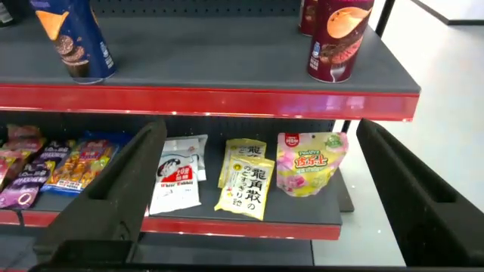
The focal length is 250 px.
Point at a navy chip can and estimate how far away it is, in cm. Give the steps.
Location: (66, 15)
Edges: (54, 46), (97, 24)
Span in the image = sqrt((97 - 54)^2 + (46 - 24)^2) = 48 px
True span ≈ 6.2 cm
Depth = focal length * true span / span in the image = 250 * 6.2 / 48 = 32.3 cm
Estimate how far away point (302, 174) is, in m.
0.664
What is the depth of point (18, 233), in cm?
93.1
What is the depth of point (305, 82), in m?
0.358
